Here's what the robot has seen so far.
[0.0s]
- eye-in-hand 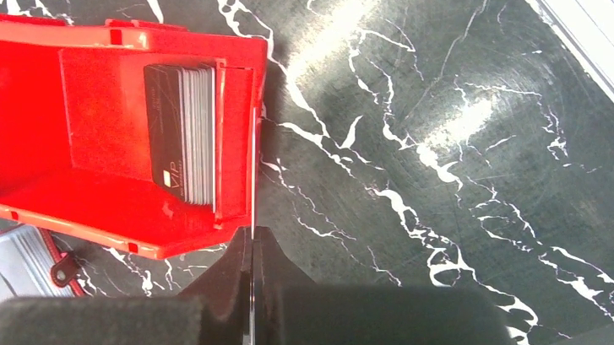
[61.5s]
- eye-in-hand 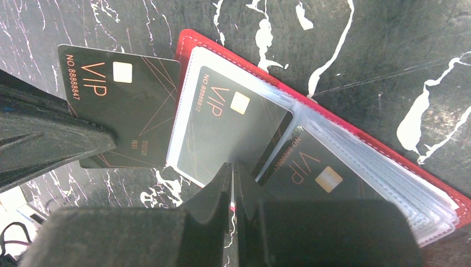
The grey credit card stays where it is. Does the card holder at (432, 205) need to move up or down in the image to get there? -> up
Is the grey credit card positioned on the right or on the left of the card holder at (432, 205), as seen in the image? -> left
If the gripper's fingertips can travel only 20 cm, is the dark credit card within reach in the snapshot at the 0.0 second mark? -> yes
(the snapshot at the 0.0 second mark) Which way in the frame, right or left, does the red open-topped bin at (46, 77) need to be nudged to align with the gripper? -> right
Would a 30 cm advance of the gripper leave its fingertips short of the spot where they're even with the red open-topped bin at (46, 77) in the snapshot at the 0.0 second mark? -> no
